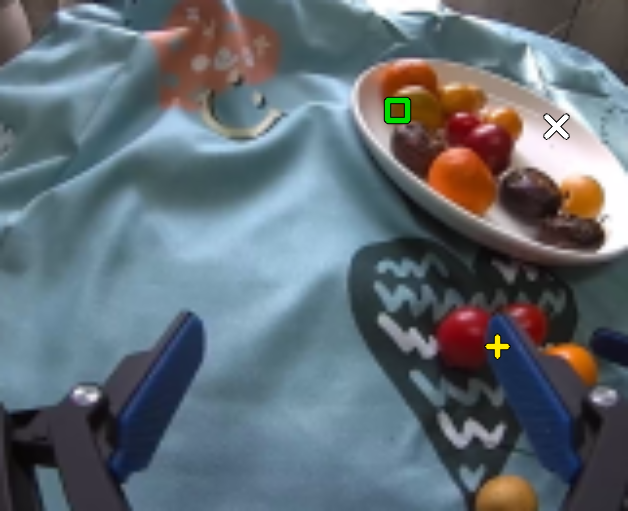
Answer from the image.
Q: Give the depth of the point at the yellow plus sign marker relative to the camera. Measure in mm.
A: The point at the yellow plus sign marker lies at roughly 109 mm from the camera.
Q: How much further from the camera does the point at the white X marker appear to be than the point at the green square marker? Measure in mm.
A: In this image, the point at the white X marker is behind the point at the green square marker by roughly 60 mm.
